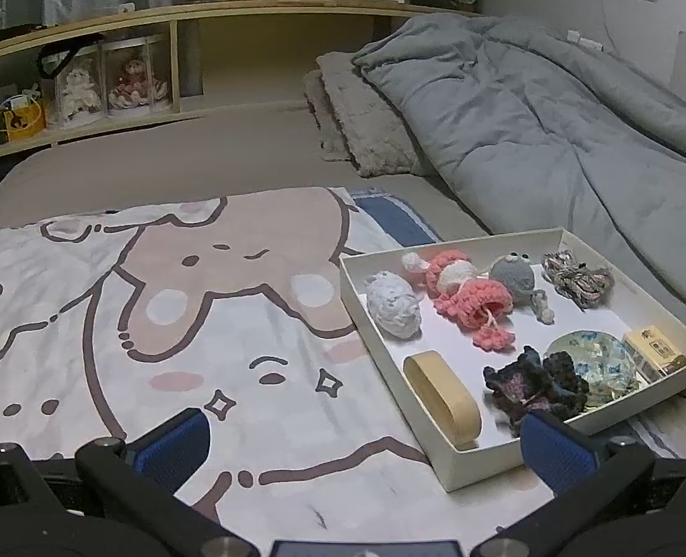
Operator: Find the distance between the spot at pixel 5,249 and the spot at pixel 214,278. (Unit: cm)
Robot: 35 cm
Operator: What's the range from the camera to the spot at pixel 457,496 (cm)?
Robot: 31 cm
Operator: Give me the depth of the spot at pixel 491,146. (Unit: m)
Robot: 0.74 m
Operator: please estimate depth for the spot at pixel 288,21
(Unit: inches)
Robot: 51 in
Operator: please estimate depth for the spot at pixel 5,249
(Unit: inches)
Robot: 22 in
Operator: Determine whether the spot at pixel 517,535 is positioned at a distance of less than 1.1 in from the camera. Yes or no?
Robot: no
